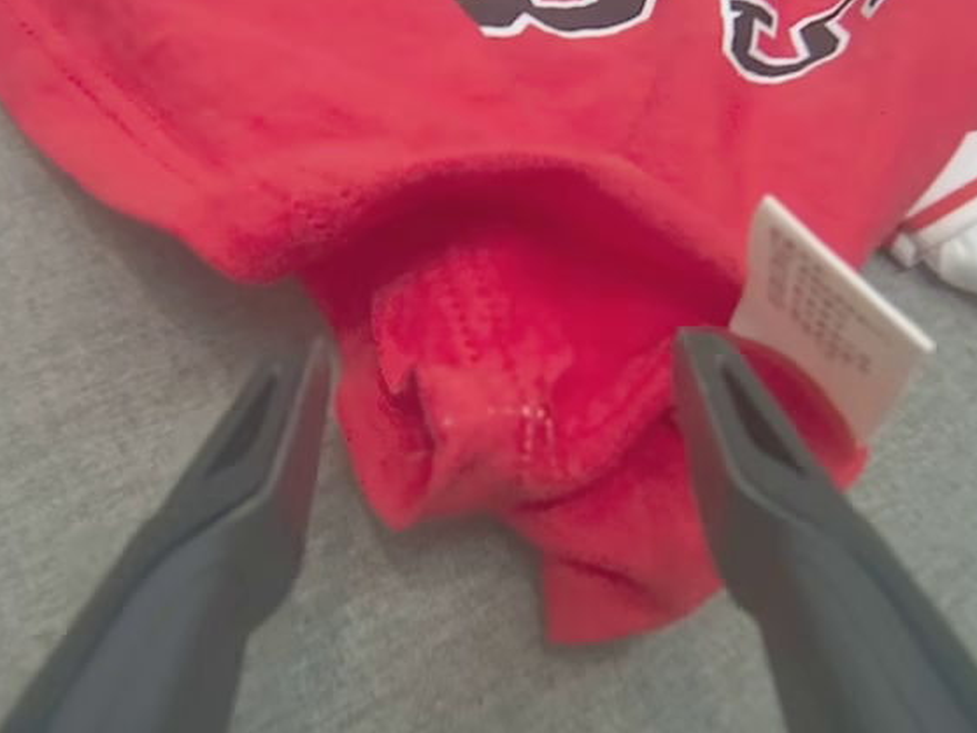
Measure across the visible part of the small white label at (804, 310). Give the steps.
Real span ~ 2.4 cm
Endpoints: (749, 261), (900, 397)
Span in pixels = sqrt((900 - 749)**2 + (397 - 261)**2) = 203 px
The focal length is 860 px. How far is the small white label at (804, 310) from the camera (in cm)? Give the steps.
Depth = focal length * real span / span in pixels = 860 * 2.4 / 203 = 10.2 cm
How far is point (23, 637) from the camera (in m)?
0.108
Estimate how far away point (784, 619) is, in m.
0.074
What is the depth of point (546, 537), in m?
0.113
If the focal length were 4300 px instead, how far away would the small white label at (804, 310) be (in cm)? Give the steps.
Depth = focal length * real span / span in pixels = 4300 * 2.4 / 203 = 50.8 cm
